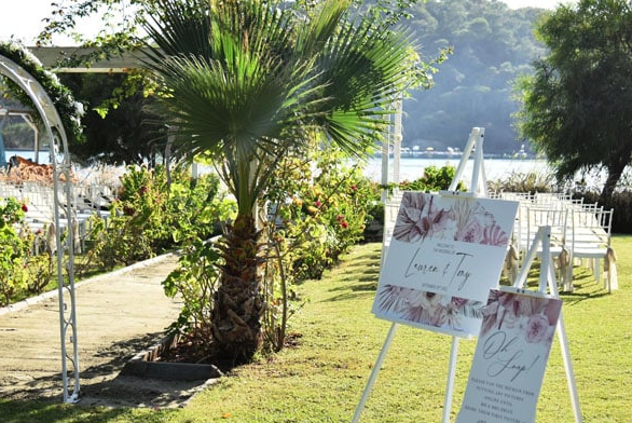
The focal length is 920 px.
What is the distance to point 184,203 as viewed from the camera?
13.4 m

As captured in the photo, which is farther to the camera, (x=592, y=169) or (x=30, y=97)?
(x=592, y=169)

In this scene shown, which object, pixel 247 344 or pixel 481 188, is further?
pixel 247 344

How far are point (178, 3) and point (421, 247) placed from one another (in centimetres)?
332

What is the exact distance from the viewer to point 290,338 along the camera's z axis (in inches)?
297

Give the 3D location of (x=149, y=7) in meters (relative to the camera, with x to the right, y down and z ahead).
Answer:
(-1.27, -1.55, 7.01)

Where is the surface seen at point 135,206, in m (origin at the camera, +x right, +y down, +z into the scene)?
(-2.42, -0.07, 12.31)

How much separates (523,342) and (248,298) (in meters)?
3.37

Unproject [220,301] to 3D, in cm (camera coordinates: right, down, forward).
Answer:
(-71, 67, 685)

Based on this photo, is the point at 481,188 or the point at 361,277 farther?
the point at 361,277

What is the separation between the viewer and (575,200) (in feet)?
68.3

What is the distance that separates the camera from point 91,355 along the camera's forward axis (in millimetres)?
7111

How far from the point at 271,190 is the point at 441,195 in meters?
4.05

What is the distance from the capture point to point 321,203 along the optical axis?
1022 centimetres

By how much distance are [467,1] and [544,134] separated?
147ft

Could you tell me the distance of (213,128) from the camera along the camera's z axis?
20.1 feet

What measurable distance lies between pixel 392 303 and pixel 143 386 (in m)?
2.51

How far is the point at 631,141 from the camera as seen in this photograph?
2164 centimetres

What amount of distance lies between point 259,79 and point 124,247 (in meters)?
6.86

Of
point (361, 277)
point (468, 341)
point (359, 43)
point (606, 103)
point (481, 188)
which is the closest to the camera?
point (481, 188)

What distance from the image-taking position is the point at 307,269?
11.5m

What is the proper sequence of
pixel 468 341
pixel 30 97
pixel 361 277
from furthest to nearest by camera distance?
1. pixel 361 277
2. pixel 468 341
3. pixel 30 97

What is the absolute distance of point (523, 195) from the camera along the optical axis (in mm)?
14720
